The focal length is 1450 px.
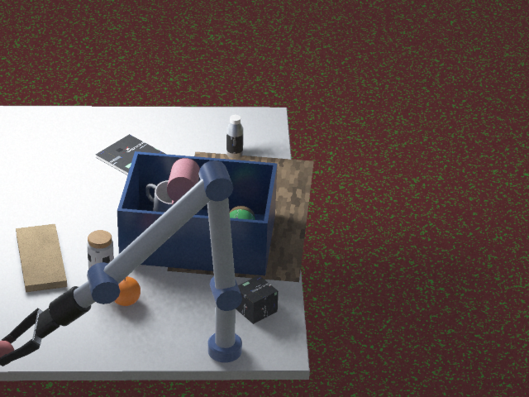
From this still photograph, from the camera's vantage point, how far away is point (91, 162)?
408.5 centimetres

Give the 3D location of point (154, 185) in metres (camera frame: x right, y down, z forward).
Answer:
(-0.290, -0.034, 3.809)

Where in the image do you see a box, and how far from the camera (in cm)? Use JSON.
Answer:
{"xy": [257, 299], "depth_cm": 352.9}

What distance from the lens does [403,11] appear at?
6296 mm

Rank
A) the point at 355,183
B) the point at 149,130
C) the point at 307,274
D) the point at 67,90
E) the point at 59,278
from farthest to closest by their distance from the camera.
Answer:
the point at 67,90
the point at 355,183
the point at 307,274
the point at 149,130
the point at 59,278

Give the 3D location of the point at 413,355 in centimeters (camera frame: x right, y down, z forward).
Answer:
(47.0, 49.3, 455.4)

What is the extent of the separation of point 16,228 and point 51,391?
768 mm

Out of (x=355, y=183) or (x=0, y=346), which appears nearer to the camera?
(x=0, y=346)

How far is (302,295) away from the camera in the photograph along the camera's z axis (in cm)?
365.2

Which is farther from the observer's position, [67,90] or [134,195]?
[67,90]

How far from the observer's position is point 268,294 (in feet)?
11.639

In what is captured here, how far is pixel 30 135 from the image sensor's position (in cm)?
418.3

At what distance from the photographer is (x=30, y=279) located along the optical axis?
363.8 centimetres

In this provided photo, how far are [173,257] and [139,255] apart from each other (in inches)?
22.64

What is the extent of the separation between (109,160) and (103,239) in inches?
20.71

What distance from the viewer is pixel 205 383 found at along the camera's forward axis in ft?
14.524

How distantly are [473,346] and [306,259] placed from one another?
26.33 inches

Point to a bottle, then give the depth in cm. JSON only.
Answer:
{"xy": [235, 137], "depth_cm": 407.9}

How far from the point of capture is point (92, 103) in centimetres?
564.4
